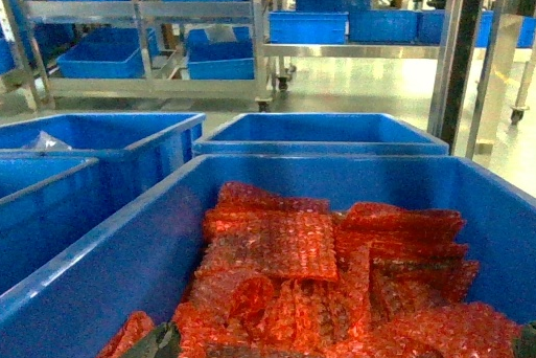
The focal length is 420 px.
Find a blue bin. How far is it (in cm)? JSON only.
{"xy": [280, 132], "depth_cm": 99.3}
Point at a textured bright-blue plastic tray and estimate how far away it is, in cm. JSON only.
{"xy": [77, 304], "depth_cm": 24.6}
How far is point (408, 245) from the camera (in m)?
0.46
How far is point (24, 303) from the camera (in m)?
0.20
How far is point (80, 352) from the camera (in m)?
0.25
